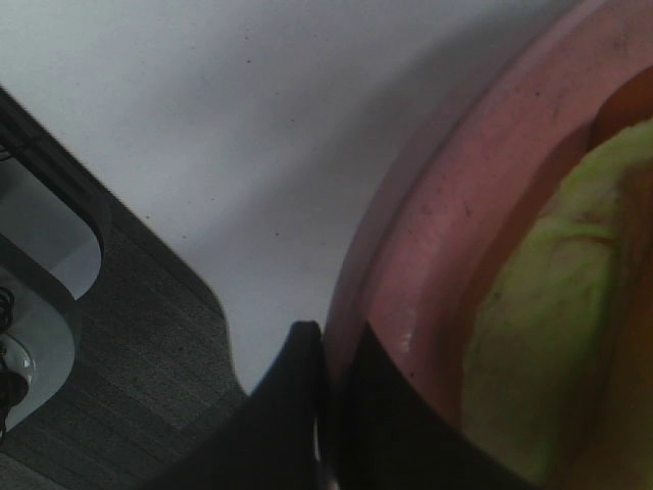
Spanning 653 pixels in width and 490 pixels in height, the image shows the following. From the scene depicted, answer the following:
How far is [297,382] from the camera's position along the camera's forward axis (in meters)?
0.09

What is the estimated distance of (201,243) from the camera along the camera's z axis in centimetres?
21.2

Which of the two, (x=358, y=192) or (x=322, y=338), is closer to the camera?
(x=322, y=338)

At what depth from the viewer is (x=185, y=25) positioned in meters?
0.18

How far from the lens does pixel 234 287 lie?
0.22m

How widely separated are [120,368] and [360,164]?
0.98 meters

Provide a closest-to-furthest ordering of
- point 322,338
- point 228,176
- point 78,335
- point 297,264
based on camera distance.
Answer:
1. point 322,338
2. point 228,176
3. point 297,264
4. point 78,335

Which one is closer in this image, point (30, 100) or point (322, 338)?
point (322, 338)

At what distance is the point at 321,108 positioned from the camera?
0.20 meters

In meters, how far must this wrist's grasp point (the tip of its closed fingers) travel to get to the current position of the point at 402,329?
0.02

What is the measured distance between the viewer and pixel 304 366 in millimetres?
93

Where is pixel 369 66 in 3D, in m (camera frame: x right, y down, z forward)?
(0.017, -0.063, 0.204)

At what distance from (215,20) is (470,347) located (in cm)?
14.0

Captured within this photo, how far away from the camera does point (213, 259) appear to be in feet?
0.71

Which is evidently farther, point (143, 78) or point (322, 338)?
point (143, 78)

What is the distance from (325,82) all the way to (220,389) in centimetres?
105.7

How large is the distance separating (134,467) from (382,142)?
1176 millimetres

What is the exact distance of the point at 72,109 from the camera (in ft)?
0.59

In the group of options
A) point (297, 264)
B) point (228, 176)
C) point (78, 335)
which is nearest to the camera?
point (228, 176)

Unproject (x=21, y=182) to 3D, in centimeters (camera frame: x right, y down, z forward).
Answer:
(-32.6, -4.6, 55.2)

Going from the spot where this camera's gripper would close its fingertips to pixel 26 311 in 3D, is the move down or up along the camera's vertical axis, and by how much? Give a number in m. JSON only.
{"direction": "down", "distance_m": 0.036}

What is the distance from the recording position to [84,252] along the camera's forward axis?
597mm

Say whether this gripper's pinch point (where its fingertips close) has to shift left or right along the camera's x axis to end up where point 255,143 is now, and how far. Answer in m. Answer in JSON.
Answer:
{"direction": "left", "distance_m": 0.028}

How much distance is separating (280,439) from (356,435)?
0.053ft

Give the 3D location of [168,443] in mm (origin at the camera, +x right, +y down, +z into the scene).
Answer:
(-352, 488, 1149)

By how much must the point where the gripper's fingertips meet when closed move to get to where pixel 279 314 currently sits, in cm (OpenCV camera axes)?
(-2.2, 1.0, 11.5)
